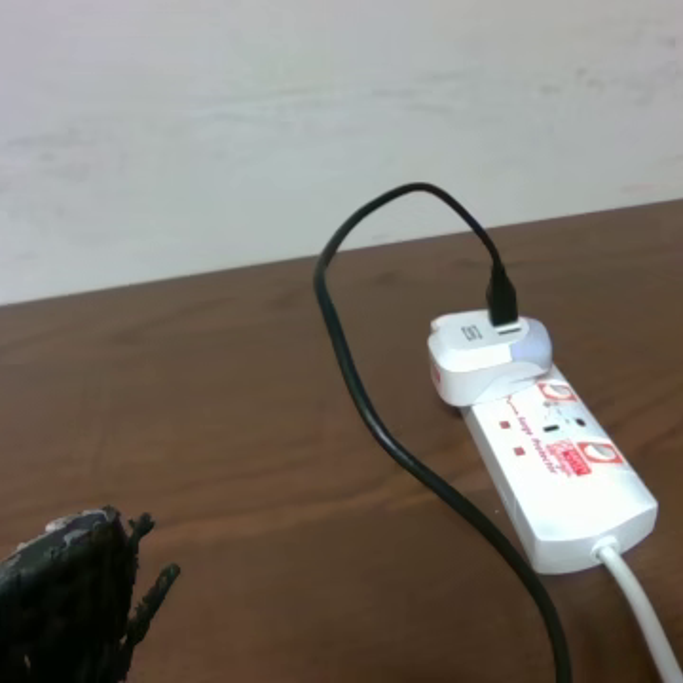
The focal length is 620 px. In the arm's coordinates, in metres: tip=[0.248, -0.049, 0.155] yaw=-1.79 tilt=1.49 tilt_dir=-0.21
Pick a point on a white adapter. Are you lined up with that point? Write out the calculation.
White adapter: pixel (490, 359)
Going straight down, the gripper lands: below the image
Gap right in the image ≈ 0.023 m
Gap up in the image ≈ 0.226 m
Image right, in the arm's axes = (cos(yaw), sin(yaw)) = (cos(-1.79), sin(-1.79)) = (-0.217, -0.976)
Image up, in the arm's axes = (-sin(yaw), cos(yaw)) = (0.976, -0.217)
Move = gap right * image right + gap up * image up = 0.023 * (-0.217, -0.976) + 0.226 * (0.976, -0.217) = (0.216, -0.071) m
Goal = tip + move = (0.248, -0.049) + (0.216, -0.071) = (0.464, -0.120) m
Length of the move = sqrt(0.216^2 + (-0.071)^2) = 0.227 m
Lined up (within 0.02 m)? 0.227 >= 0.02, so no
